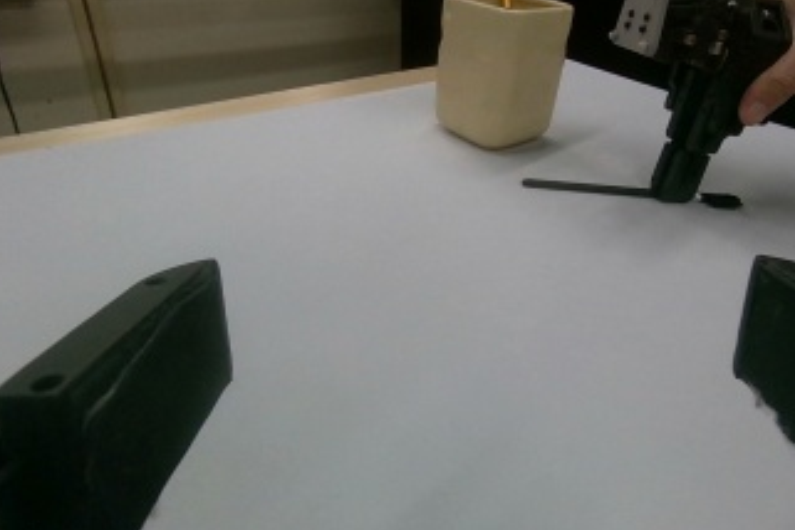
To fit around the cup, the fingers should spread 9.5 cm.
